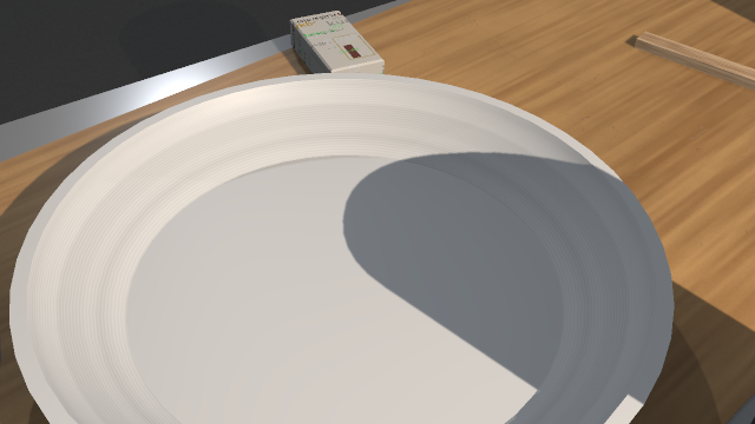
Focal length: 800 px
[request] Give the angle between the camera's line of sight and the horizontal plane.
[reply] 41 deg.
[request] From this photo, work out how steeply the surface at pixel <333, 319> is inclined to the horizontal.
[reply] 0 deg.
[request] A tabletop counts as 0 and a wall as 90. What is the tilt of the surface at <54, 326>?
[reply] 42 deg.
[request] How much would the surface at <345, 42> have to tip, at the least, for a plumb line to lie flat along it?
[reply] 90 deg.
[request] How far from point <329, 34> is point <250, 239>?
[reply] 12.9 cm.
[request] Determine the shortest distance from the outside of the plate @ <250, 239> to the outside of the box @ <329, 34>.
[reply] 2.5 cm.
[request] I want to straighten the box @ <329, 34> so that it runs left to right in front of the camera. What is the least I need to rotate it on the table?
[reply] 65 deg.
